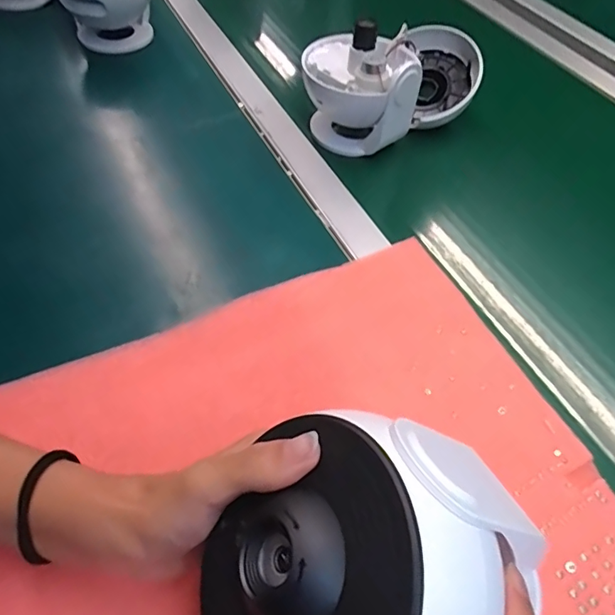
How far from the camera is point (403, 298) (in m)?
0.394

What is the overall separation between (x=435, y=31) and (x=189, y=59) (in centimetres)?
29.4

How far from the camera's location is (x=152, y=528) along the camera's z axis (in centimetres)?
21.1

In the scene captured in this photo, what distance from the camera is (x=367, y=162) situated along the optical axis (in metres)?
0.532

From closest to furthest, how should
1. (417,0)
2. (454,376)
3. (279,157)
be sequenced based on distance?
(454,376), (279,157), (417,0)

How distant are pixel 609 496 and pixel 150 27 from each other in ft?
2.324

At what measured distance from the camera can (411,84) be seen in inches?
18.28

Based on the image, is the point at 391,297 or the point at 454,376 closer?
the point at 454,376

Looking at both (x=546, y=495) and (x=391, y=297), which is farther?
(x=391, y=297)

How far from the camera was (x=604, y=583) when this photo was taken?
27.7cm

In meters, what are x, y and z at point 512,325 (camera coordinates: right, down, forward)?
(0.167, 0.015, 0.400)

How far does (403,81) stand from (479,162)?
168 millimetres

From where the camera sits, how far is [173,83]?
0.600 metres

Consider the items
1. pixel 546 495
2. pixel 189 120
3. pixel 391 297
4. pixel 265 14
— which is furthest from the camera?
pixel 265 14

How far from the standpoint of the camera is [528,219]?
0.606 metres

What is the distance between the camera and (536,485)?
0.307 meters

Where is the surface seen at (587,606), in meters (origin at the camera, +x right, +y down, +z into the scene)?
(0.154, 0.164, 0.270)

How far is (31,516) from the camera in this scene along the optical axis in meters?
0.225

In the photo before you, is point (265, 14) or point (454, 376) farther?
point (265, 14)

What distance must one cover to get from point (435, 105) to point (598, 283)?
30.6cm

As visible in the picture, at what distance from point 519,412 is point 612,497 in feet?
0.234

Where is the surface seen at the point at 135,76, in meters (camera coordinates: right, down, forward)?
(-0.213, -0.286, 0.609)

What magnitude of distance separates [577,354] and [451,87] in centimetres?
33.2
